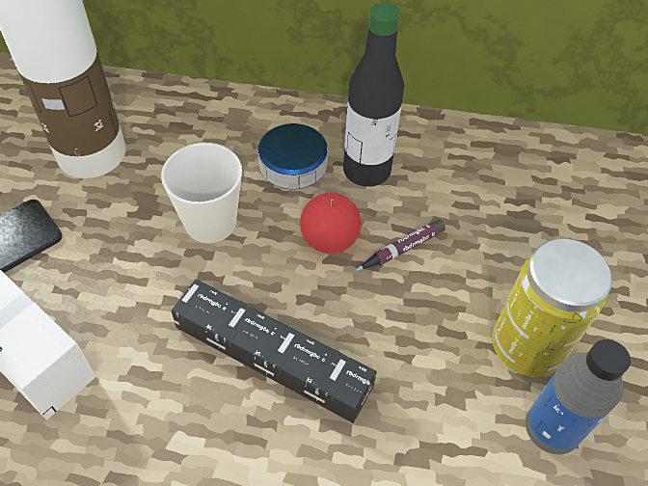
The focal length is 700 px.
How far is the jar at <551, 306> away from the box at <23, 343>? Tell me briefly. roughly 481 mm
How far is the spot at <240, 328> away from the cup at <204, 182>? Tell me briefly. roughly 201 mm
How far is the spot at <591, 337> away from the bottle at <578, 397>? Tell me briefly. roughly 179 mm
